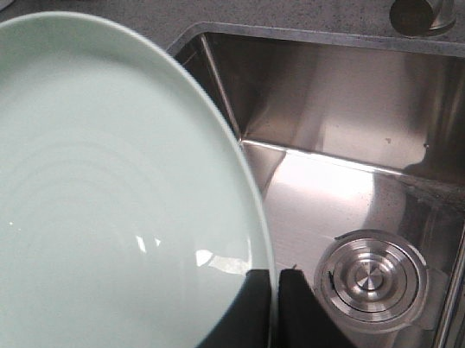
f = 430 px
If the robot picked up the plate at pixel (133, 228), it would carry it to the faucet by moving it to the right in the frame.
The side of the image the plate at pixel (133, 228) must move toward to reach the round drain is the right.
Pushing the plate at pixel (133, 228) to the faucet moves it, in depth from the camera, farther
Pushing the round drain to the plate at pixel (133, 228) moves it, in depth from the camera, closer
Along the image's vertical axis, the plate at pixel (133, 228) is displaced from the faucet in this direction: down.
